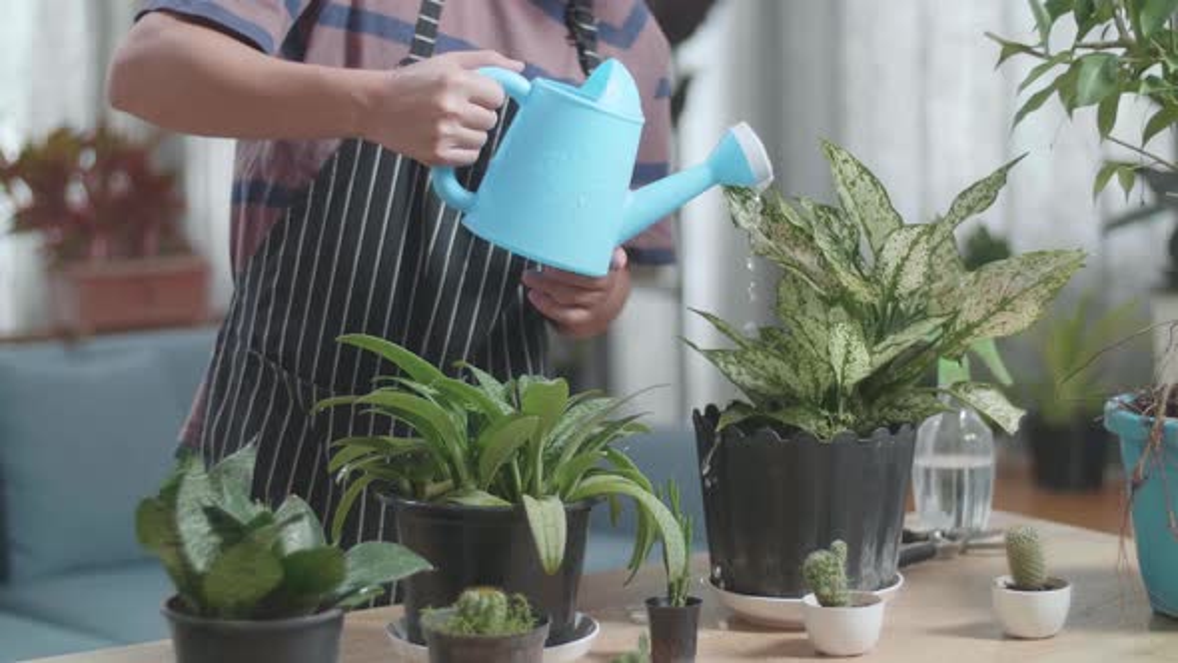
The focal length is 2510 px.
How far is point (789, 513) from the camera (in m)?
2.089
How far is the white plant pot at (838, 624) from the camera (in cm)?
199.1
